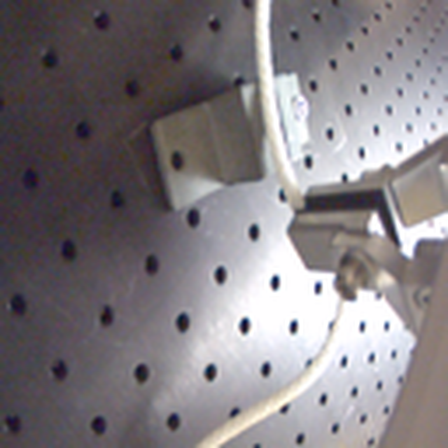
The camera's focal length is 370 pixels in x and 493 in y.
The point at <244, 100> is 2.8 centimetres above the table.
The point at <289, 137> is 2.8 centimetres above the table.
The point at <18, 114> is 0.0 centimetres above the table.
